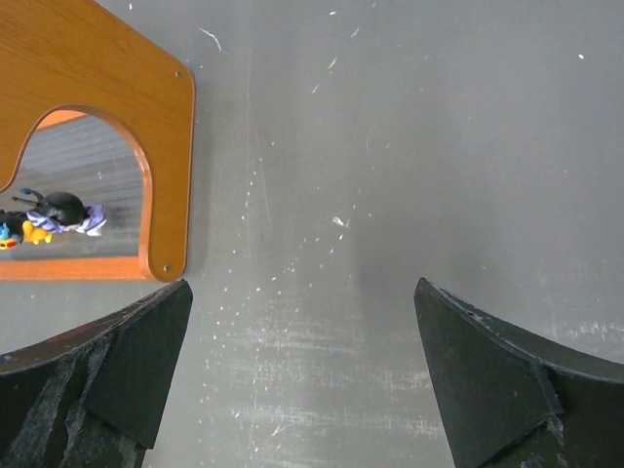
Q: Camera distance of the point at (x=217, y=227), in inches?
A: The point at (x=217, y=227) sits about 12.4 in away.
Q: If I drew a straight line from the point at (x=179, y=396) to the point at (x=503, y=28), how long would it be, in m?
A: 0.354 m
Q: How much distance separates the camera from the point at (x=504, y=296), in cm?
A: Depth: 21.6 cm.
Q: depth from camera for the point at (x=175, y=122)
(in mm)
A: Depth: 317 mm.
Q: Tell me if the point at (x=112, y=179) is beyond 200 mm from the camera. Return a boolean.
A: true
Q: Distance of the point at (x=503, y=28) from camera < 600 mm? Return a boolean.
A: true
